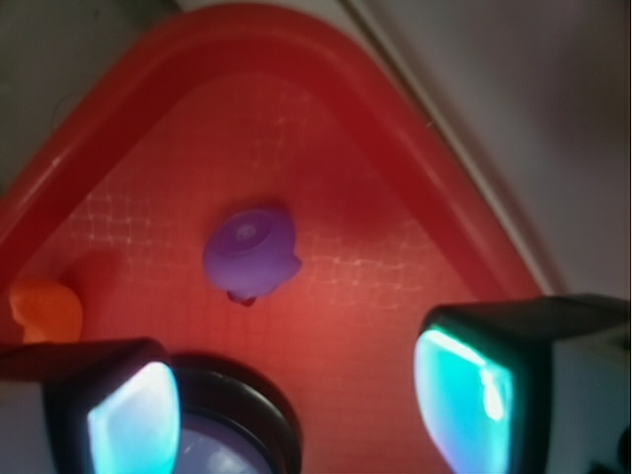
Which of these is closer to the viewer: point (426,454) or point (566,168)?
point (566,168)

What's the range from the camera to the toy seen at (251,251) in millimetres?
101

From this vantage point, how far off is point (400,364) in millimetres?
122

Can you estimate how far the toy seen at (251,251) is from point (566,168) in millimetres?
111

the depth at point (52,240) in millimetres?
116

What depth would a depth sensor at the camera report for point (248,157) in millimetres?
109

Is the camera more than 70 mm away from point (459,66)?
yep

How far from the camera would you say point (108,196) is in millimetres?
113

